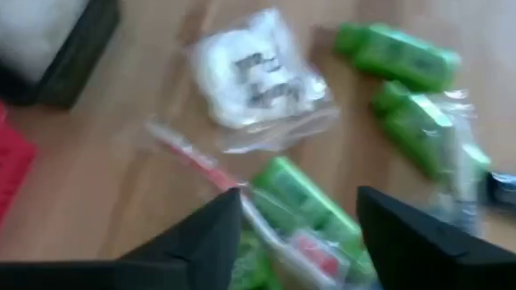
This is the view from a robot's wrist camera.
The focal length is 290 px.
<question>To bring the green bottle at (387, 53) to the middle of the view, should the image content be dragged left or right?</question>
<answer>Left.</answer>
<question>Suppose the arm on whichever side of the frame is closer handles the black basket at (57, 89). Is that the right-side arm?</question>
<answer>No.</answer>
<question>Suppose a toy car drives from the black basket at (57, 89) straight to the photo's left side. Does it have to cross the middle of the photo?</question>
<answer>No.</answer>
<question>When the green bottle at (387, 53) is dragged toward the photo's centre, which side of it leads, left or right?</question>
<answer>Left.</answer>
